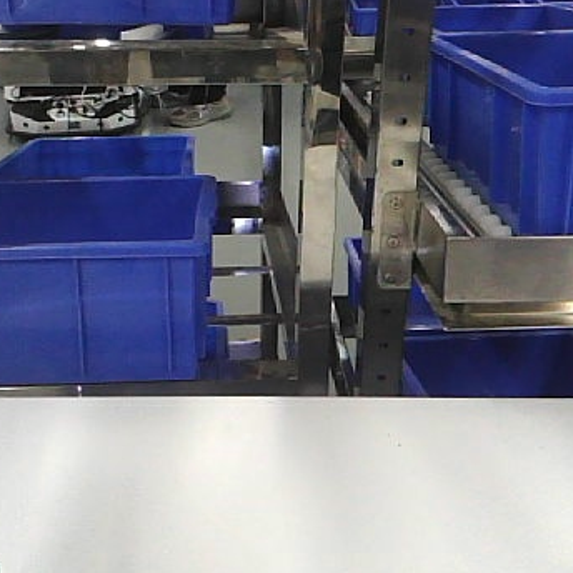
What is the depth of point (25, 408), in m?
0.848
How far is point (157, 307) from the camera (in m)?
0.938
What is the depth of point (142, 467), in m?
0.774
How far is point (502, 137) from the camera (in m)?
0.906
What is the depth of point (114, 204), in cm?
123.1
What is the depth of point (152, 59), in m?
0.821
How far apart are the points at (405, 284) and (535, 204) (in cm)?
20.2
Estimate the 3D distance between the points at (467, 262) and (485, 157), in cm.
21.4
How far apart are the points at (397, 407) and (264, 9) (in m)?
0.918
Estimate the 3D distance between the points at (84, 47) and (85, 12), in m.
0.404
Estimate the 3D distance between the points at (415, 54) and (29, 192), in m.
0.648
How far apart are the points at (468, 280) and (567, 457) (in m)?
0.191
